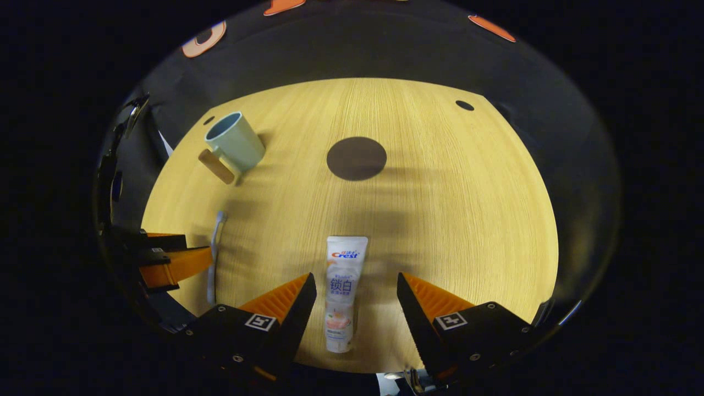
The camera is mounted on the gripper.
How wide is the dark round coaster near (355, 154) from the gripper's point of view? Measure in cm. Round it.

9 cm

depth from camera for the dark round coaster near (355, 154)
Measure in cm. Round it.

25 cm

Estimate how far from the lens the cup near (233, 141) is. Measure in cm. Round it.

19 cm

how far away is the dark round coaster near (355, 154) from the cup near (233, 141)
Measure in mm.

181 mm

